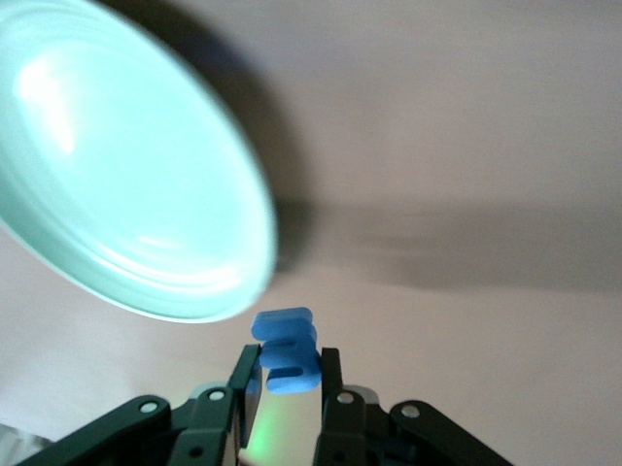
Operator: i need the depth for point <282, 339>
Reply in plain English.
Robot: I'd estimate 14 cm.
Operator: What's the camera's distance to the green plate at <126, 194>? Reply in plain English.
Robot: 23 cm or so.
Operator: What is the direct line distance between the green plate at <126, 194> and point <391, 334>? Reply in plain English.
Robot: That's roughly 19 cm.
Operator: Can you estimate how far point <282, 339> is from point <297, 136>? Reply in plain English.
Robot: Best guess: 9 cm.
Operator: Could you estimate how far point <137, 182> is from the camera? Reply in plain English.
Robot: Roughly 22 cm.
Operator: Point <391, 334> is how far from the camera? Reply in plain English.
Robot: 25 cm or so.
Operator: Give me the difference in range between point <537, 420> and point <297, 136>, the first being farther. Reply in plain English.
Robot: 9 cm farther.
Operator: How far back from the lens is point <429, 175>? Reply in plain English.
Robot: It's roughly 17 cm from the lens.
